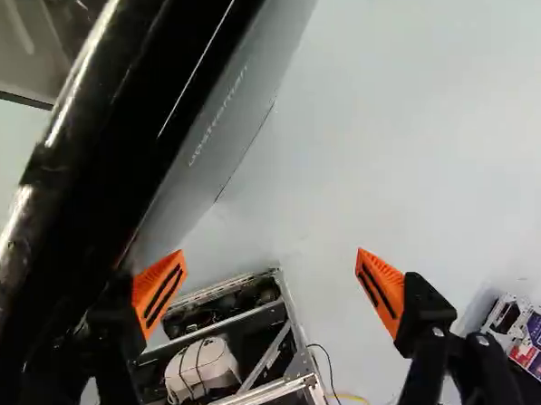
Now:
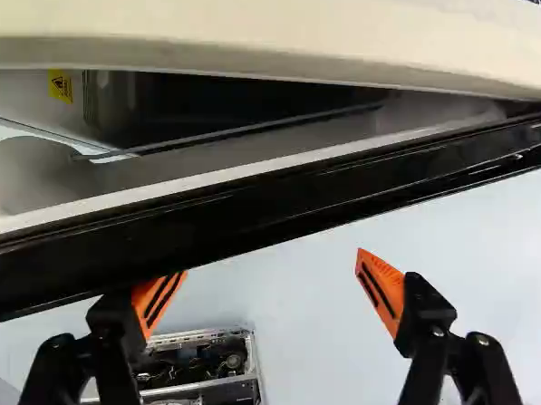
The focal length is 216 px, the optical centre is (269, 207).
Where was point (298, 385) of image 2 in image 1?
[344, 308]
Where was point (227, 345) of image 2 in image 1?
[258, 285]
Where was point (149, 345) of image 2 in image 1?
[190, 302]
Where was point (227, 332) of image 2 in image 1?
[256, 275]
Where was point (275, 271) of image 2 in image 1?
[285, 206]
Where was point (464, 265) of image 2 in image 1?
[505, 142]
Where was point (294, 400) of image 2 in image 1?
[343, 322]
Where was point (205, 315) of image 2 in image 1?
[232, 265]
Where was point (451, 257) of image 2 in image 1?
[487, 136]
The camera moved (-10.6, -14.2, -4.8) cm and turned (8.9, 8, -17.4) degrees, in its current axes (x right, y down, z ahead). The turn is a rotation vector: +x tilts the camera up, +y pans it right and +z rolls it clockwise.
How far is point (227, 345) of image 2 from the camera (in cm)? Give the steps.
Match in image 1: (258, 285)
Lens distortion: small
Corrected for the turn = (258, 285) rotated by (-8.9, -8, 17.4) degrees = (195, 315)
Disparity in x = 195 - 227 = -32 px
Pixels from centre = 195 - 269 = -74 px
Depth = (focal length * move right - pixels from centre * move ahead) / disparity = (216 * (-10.6) - (-74) * (-4.8)) / (-32) = (-2289.6 - 355.2) / (-32) = -2644.8 / (-32) = 82.7 cm
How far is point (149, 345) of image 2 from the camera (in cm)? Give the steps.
Match in image 1: (190, 302)
Lens distortion: small
Corrected for the turn = (190, 302) rotated by (-8.9, -8, 17.4) degrees = (111, 316)
Disparity in x = 111 - 149 = -38 px
Pixels from centre = 111 - 269 = -158 px
Depth = (focal length * move right - pixels from centre * move ahead) / disparity = (216 * (-10.6) - (-158) * (-4.8)) / (-38) = (-2289.6 - 758.4) / (-38) = -3048 / (-38) = 80.2 cm
